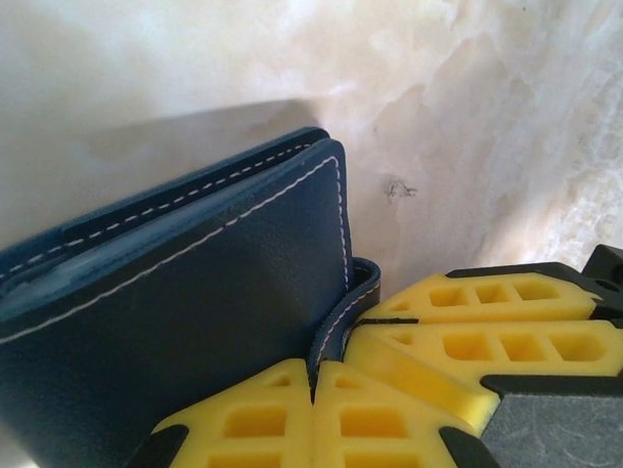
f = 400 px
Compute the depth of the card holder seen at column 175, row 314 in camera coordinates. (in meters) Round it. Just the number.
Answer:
0.07
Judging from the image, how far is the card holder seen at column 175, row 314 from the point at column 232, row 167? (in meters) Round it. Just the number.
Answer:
0.03
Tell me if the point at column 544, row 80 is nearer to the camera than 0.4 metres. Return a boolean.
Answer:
true
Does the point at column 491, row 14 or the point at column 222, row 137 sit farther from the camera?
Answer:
point at column 491, row 14
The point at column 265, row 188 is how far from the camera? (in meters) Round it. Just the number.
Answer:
0.07
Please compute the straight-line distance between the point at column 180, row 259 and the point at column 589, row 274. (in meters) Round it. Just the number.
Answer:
0.14
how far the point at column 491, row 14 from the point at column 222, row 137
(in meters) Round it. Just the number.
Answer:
0.10
